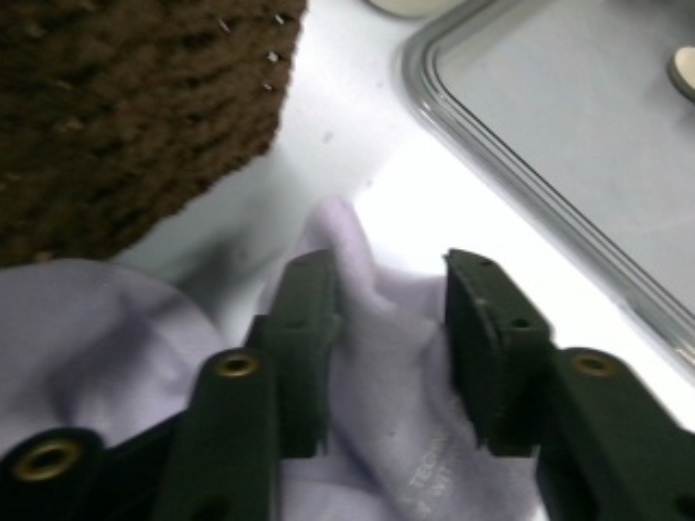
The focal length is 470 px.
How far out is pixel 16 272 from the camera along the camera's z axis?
3.74 inches

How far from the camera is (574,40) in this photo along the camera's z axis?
226 millimetres

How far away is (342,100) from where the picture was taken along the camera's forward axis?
171mm

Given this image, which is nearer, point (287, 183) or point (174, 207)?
point (174, 207)

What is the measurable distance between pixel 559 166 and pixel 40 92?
17.5 cm

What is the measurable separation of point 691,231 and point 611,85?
0.076 metres

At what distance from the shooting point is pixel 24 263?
98 mm

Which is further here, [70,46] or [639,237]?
[639,237]

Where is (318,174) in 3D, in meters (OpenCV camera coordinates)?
(-0.010, -0.028, 0.155)

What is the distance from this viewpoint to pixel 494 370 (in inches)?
2.93

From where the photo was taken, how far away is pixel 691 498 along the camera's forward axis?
0.156 feet

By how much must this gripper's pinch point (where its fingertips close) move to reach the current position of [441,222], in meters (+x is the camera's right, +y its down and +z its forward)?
(0.023, -0.019, 0.049)

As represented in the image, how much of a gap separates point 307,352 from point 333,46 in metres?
0.145

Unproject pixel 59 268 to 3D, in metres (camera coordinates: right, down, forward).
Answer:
(-0.062, 0.002, 0.100)

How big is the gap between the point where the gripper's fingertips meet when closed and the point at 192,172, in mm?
59

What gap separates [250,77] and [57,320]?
0.071m

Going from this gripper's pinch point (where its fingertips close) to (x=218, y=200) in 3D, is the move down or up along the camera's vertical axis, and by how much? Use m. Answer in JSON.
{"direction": "up", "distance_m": 0.024}

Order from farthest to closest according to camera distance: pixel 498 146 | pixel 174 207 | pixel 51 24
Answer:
1. pixel 498 146
2. pixel 174 207
3. pixel 51 24

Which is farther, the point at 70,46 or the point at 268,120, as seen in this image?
the point at 268,120

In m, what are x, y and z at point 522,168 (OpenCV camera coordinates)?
(0.067, -0.035, 0.181)

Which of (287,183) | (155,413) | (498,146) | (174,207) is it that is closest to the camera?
(155,413)

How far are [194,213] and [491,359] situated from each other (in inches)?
3.81

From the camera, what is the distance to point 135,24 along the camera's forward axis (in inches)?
2.99

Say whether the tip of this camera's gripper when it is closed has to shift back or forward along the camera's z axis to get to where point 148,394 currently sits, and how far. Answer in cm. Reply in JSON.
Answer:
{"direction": "back", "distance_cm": 2.0}

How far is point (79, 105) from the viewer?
0.081m

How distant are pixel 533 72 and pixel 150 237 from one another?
0.570 ft

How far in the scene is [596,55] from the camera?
0.226 metres
